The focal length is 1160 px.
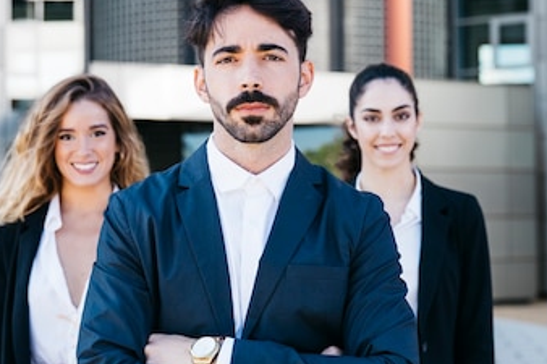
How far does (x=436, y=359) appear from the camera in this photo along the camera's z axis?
3421 mm

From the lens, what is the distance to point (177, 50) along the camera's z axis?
1770 centimetres

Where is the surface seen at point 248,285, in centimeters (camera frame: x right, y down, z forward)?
(-5, 20, 220)

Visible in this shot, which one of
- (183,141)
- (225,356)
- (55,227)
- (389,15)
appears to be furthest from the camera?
(183,141)

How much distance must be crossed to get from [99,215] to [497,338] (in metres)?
9.57

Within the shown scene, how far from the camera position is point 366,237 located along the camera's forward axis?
7.42ft

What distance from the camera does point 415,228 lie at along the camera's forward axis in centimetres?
361

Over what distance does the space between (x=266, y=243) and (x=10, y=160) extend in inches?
68.8

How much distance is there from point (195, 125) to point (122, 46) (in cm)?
208

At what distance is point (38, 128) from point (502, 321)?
11.6m

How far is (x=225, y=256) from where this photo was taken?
2173mm

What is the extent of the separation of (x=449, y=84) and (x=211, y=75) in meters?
15.0

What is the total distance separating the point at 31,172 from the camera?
142 inches

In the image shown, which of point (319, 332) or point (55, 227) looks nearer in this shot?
point (319, 332)

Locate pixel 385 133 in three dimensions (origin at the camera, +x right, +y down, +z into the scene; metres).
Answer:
(0.35, -0.15, 3.66)

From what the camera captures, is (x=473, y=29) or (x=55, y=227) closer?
(x=55, y=227)

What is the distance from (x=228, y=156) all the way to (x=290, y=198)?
0.15 m

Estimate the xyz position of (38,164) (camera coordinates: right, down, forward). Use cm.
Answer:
(-73, -6, 359)

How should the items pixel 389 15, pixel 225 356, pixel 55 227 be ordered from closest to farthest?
pixel 225 356 → pixel 55 227 → pixel 389 15

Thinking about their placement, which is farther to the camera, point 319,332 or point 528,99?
point 528,99

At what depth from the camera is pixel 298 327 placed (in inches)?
85.6

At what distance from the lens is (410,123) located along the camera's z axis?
369 centimetres

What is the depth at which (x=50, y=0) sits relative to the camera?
19180 millimetres
